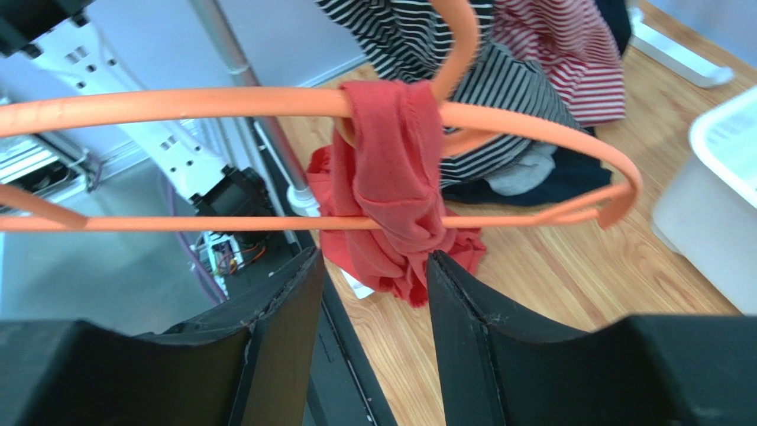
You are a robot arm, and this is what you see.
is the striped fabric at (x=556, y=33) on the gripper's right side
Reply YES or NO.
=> YES
